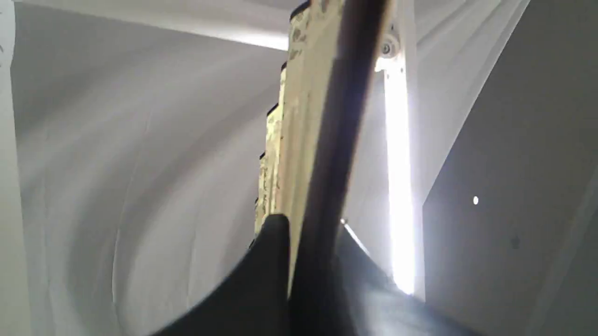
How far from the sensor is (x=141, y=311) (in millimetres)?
1466

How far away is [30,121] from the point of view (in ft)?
3.803

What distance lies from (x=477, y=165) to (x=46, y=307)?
114.35 inches

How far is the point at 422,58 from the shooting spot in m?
1.261

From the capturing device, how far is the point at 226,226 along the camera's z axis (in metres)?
1.410

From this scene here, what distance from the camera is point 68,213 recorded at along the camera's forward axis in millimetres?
1293

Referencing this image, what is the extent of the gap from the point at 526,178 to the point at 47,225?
2873 millimetres

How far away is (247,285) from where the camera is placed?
7.9 cm

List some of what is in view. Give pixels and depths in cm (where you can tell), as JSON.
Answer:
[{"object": "dark guard", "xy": [327, 154]}, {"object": "lit lamp", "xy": [397, 154], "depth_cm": 31.1}]

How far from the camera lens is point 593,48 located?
2529mm

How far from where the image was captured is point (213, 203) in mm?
1369

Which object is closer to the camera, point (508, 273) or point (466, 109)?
point (466, 109)

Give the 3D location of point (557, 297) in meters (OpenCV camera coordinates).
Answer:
(1.769, 1.036, 2.842)

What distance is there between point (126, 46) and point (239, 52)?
30.2 centimetres

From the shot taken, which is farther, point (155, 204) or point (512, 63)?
point (512, 63)

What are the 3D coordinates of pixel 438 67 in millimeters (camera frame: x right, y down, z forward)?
(437, -229, 1281)

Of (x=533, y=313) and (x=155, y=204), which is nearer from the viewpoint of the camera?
(x=155, y=204)

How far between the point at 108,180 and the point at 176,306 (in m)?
0.530
